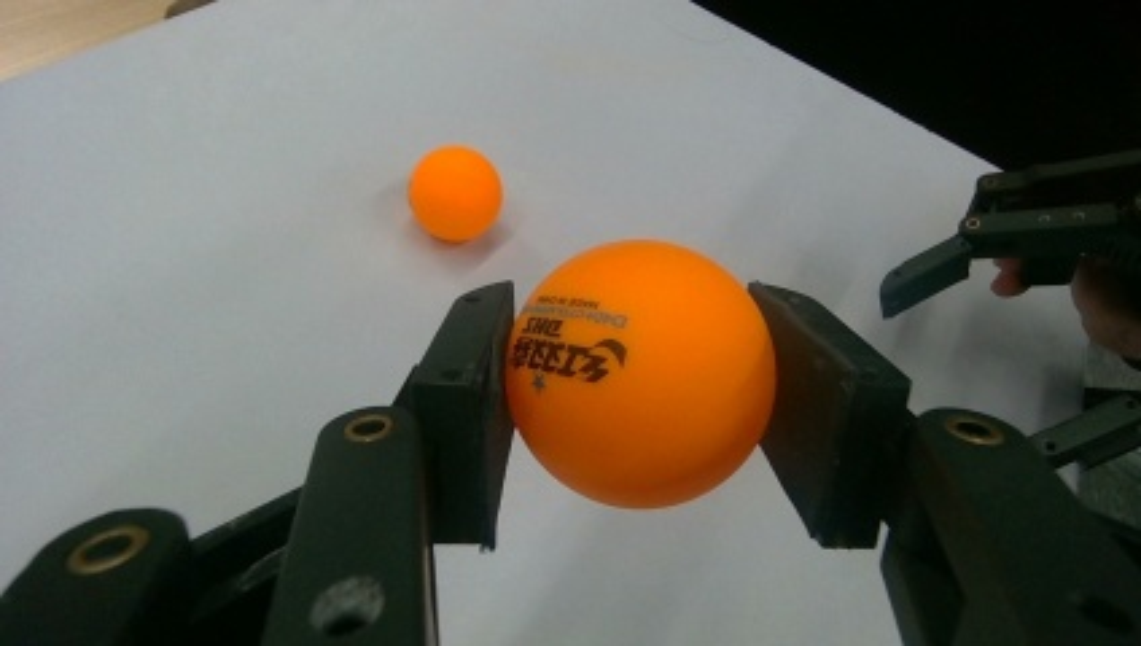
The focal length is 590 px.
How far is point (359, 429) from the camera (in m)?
0.073
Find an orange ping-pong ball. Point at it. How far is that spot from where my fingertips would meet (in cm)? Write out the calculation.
Where the fingertips would meet: pixel (622, 333), depth ~ 11.2 cm
Orange ping-pong ball: pixel (639, 370), depth ~ 8.1 cm
Forward = object depth - fingertip depth = 8.1 - 11.2 = -3.1 cm
Right of the fingertips ~ 0.0 cm
Down from the fingertips ~ 0.4 cm
Straight-line distance = sqrt(forward**2 + right**2 + down**2) = sqrt((-3.1)**2 + 0.0**2 + 0.4**2) = 3.1 cm
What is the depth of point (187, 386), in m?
0.207
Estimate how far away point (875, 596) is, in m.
0.219
